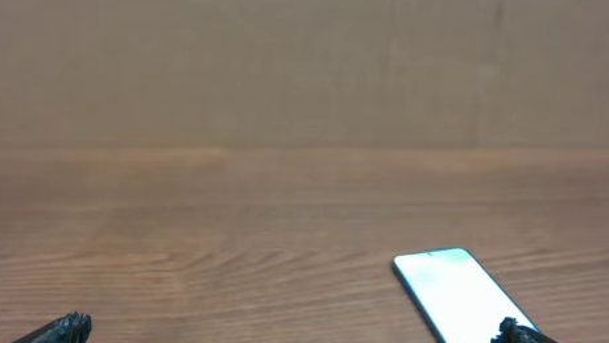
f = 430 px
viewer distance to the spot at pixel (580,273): 384 millimeters
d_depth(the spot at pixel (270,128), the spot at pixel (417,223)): 161 millimeters
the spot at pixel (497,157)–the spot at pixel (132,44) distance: 512 millimeters
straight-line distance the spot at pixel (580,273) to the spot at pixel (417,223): 151 millimeters
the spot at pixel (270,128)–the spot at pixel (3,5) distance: 357 millimeters
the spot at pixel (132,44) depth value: 546 millimeters
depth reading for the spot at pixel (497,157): 604 millimeters
